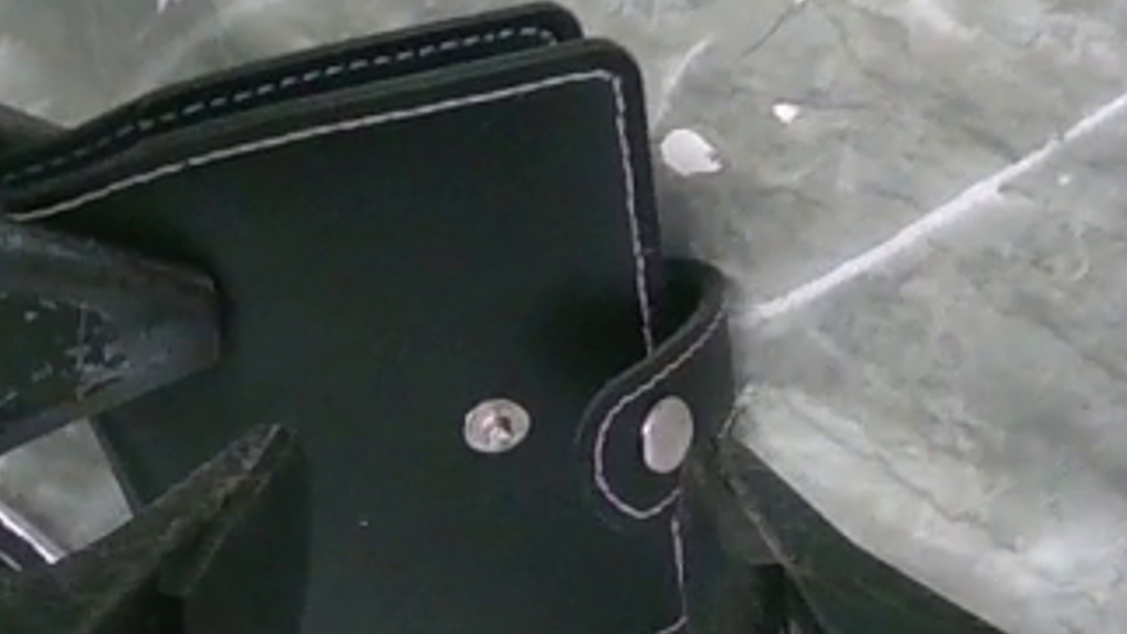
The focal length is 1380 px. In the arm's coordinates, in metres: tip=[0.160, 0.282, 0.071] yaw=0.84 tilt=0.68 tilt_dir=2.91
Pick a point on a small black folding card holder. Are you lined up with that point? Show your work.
Small black folding card holder: at (418, 211)
Where the gripper would land, going straight down: (610, 353)
Offset right in the picture ~ -0.019 m
Offset up in the picture ~ 0.020 m
Picture right, in the arm's axes = (cos(yaw), sin(yaw)) = (cos(0.84), sin(0.84)) = (0.667, 0.745)
Picture up, in the arm's axes = (-sin(yaw), cos(yaw)) = (-0.745, 0.667)
Move = offset right * picture right + offset up * picture up = -0.019 * (0.667, 0.745) + 0.020 * (-0.745, 0.667) = (-0.028, -0.001) m
Target = tip + move = (0.160, 0.282) + (-0.028, -0.001) = (0.132, 0.281) m
Length of the move = sqrt((-0.028)**2 + (-0.001)**2) = 0.028 m
Lined up (within 0.02 m)? 0.028 >= 0.02, so no
